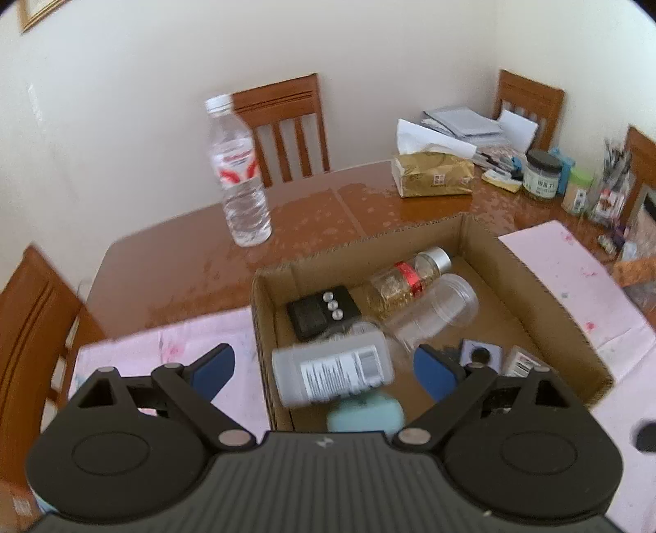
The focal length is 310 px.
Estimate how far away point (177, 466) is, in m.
0.046
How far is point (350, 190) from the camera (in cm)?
52.0
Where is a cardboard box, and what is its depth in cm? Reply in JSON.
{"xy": [528, 283], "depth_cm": 24.0}
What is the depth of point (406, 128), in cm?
42.1
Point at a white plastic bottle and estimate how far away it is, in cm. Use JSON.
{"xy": [331, 375], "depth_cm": 20.0}
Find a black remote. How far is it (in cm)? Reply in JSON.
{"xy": [322, 311], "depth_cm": 30.7}
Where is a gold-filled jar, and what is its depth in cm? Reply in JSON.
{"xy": [406, 279], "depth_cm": 27.9}
